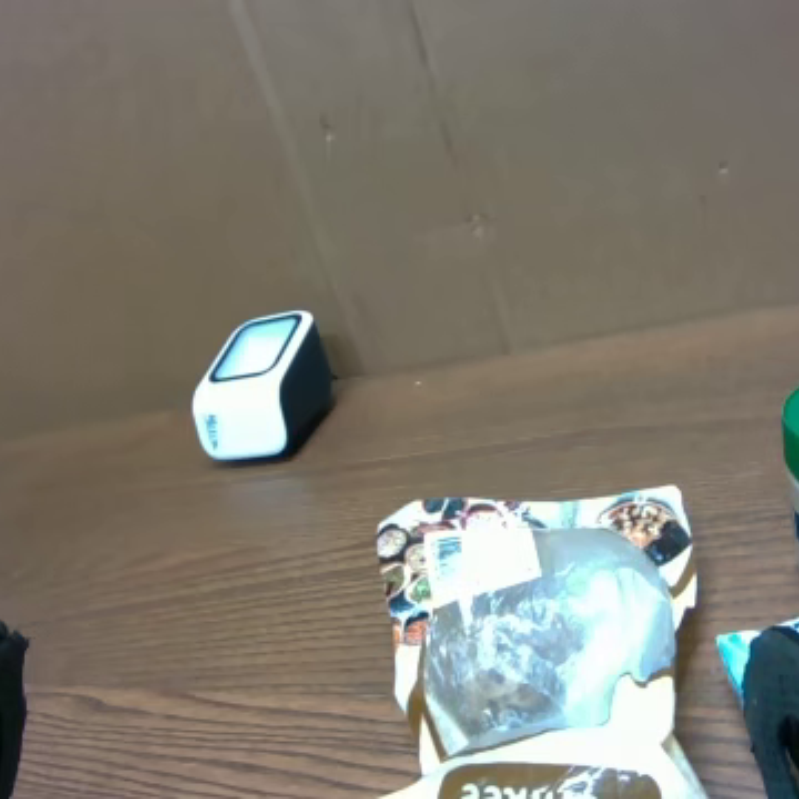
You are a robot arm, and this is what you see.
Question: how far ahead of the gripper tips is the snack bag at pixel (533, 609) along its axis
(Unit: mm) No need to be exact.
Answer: Around 157 mm

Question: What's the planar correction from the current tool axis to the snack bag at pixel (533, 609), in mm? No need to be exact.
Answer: Right 52 mm, down 127 mm

